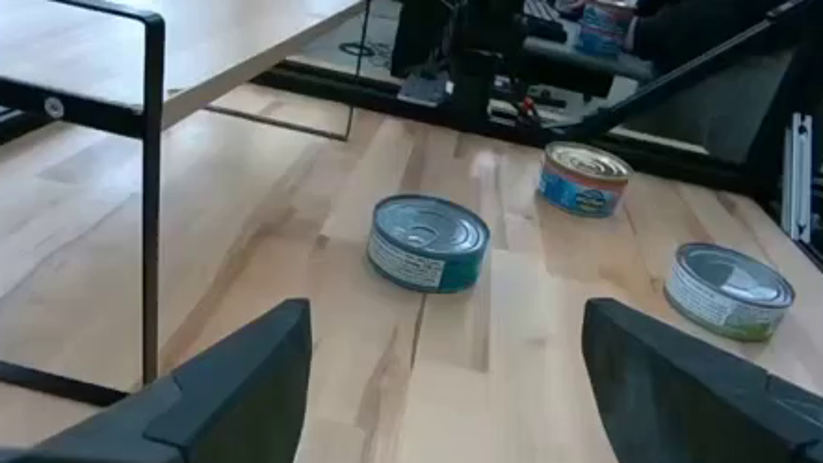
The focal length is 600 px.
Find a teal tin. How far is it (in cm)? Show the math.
Pixel: (430, 237)
Edges: (370, 232), (484, 255)
Size in pixels = √((484 - 370)² + (255 - 232)²) = 116 px
Real size ≈ 8.1 cm
Distance = focal length · real size / size in pixels = 600 · 8.1 / 116 = 41.9 cm
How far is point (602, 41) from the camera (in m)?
1.028
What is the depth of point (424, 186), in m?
0.570
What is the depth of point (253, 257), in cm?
41.1
